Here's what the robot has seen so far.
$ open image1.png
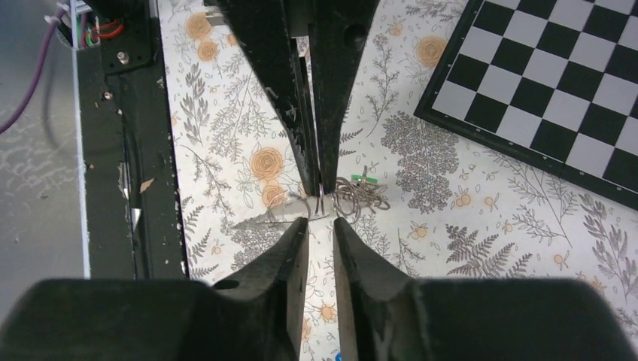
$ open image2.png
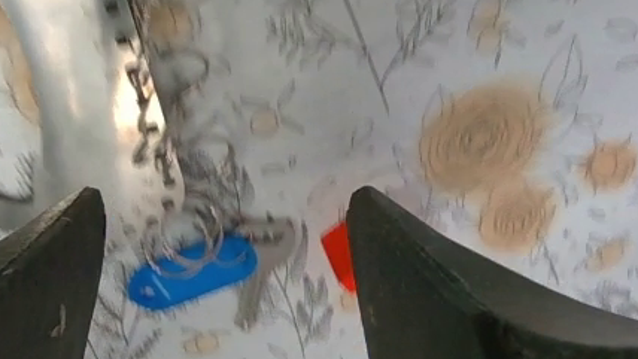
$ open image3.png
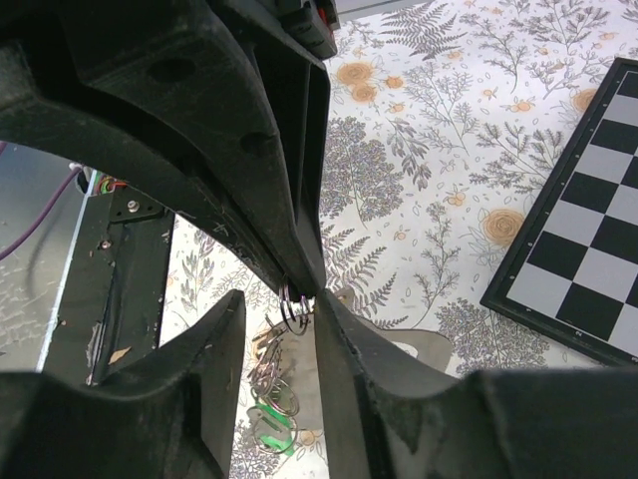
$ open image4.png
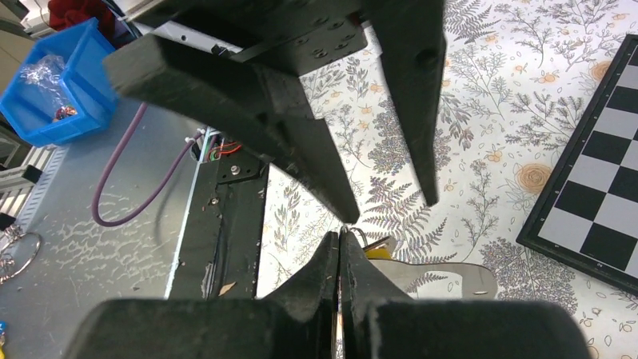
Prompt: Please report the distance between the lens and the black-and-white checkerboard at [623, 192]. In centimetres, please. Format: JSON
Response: {"estimate_cm": 32.8}

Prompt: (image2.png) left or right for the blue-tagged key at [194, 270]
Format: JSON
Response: {"estimate": "left"}

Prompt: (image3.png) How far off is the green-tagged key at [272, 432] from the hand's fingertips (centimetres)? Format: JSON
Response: {"estimate_cm": 23.9}

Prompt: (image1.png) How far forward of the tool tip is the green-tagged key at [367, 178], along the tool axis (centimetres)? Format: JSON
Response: {"estimate_cm": 16.0}

